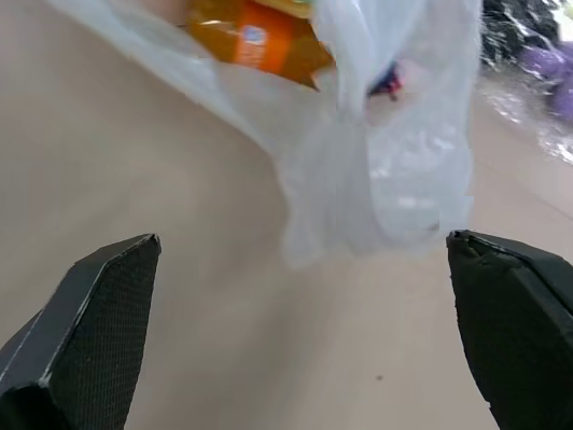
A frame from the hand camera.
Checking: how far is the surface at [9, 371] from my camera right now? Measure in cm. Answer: 5.5 cm.
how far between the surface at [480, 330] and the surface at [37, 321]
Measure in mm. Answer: 81 mm.
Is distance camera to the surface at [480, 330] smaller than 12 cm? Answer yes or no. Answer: Yes.
